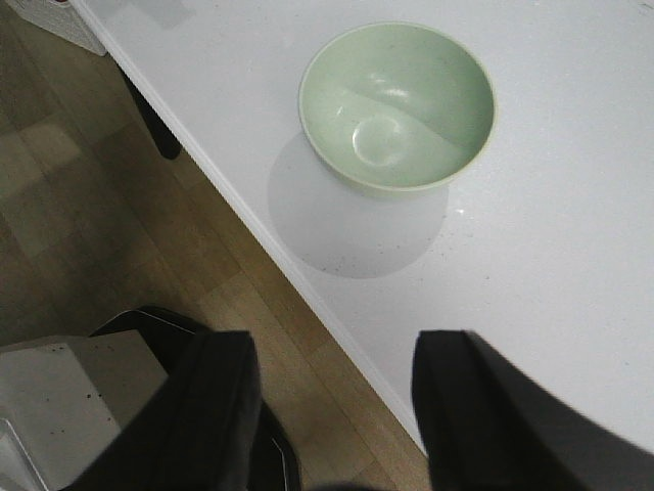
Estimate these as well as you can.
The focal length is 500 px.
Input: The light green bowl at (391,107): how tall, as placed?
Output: It's 2.6 in tall.
